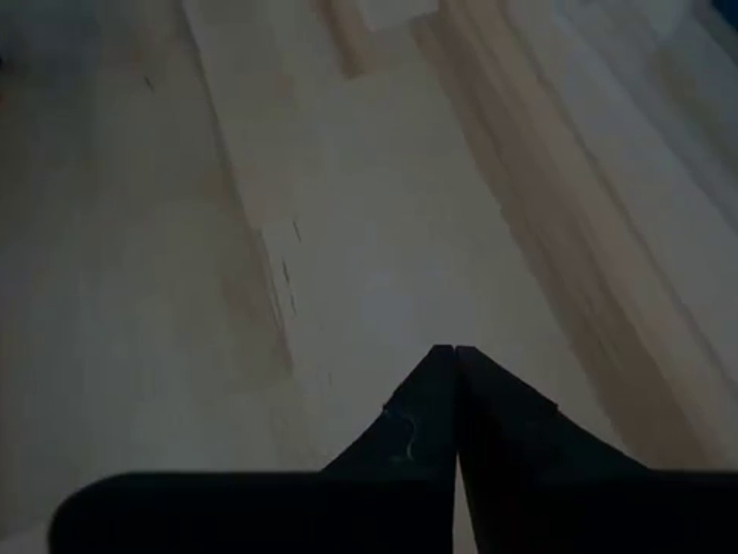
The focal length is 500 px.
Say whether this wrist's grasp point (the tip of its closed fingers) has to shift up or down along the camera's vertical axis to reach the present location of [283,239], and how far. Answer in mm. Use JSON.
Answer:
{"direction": "up", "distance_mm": 36}

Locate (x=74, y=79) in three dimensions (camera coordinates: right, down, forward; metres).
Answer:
(-0.163, -0.110, 0.287)

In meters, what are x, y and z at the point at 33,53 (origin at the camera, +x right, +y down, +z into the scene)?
(-0.193, -0.129, 0.300)

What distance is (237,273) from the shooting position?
22.9 cm

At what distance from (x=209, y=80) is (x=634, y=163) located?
0.221 meters

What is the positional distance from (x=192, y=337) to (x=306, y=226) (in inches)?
2.73

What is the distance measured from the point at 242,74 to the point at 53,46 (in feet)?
0.396

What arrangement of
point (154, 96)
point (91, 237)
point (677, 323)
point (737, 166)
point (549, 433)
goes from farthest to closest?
point (154, 96), point (91, 237), point (737, 166), point (677, 323), point (549, 433)

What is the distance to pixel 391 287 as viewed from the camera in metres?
0.215

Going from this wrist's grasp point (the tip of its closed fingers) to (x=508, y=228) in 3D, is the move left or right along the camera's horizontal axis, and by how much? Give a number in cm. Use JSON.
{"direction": "right", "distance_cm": 4.3}

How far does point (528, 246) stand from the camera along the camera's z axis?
8.37 inches

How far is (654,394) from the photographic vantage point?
183mm

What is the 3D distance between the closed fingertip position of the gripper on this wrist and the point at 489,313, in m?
0.102

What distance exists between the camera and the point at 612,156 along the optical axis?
0.223m

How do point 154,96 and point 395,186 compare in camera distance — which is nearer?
point 395,186

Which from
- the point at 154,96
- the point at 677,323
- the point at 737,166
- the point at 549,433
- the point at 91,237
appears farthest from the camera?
the point at 154,96

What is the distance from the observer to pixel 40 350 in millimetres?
229

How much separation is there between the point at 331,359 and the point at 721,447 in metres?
0.153

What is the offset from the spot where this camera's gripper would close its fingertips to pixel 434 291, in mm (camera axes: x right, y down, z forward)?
(10, -13, 104)

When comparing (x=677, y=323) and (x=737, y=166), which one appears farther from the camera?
(x=737, y=166)

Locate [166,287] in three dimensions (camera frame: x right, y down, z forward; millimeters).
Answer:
(-91, 5, 231)

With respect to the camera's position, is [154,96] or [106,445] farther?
[154,96]

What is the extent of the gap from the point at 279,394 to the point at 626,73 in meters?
0.225

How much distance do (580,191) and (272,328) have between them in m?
0.150

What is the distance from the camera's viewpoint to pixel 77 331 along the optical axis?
0.229 meters

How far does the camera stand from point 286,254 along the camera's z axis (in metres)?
0.228

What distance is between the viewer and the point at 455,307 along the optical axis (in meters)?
0.208
